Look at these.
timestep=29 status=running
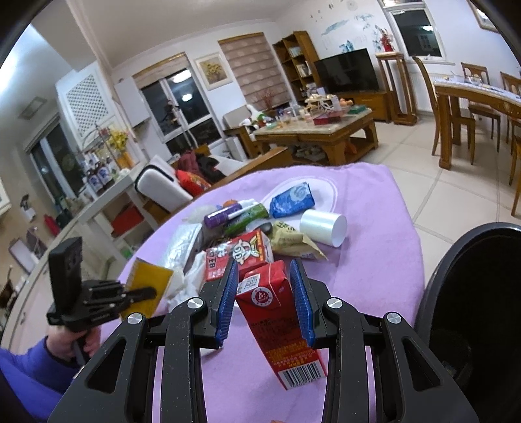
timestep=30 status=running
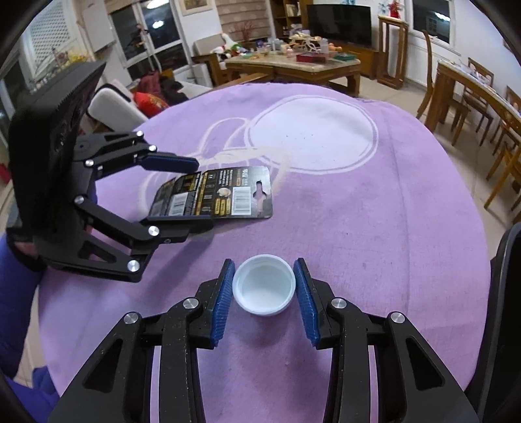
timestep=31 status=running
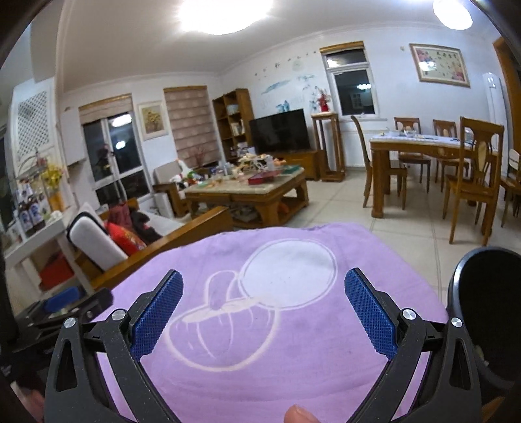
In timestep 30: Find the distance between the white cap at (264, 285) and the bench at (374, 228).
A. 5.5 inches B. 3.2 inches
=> B
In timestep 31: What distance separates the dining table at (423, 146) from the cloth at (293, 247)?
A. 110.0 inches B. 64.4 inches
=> B
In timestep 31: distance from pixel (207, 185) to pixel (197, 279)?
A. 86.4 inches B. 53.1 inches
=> A
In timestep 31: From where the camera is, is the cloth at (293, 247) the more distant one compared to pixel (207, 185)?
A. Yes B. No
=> B
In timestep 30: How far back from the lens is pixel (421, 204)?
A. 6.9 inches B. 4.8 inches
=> B
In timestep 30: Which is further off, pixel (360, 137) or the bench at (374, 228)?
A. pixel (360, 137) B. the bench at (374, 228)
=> A
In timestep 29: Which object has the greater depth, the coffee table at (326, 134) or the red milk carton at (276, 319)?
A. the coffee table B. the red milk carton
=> A
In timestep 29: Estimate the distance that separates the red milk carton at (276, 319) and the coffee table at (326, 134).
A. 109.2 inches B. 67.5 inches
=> B
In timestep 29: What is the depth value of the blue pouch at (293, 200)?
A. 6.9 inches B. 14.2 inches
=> B
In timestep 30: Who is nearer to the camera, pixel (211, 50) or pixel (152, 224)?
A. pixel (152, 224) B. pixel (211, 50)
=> A
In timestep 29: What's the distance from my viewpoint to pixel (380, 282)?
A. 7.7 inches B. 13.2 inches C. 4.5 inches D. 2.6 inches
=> A
